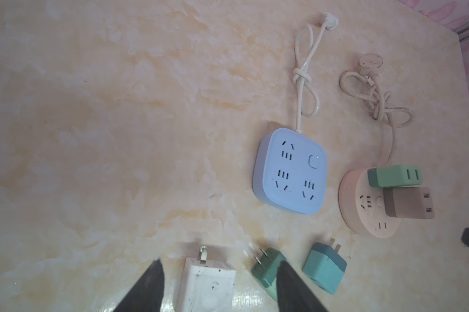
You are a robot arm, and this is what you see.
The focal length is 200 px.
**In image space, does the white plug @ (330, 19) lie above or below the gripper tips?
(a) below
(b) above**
b

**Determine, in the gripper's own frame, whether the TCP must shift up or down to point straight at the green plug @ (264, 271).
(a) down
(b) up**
a

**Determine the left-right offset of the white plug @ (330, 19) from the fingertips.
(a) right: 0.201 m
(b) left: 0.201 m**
a

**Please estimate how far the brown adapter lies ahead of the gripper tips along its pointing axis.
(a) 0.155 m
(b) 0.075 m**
a

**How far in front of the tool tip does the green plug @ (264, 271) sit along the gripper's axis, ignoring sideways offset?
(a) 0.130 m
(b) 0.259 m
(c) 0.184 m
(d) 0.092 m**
d

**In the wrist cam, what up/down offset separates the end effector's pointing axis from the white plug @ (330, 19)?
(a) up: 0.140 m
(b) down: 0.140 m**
a

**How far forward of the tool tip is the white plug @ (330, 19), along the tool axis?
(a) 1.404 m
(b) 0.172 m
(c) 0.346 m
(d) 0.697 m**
c

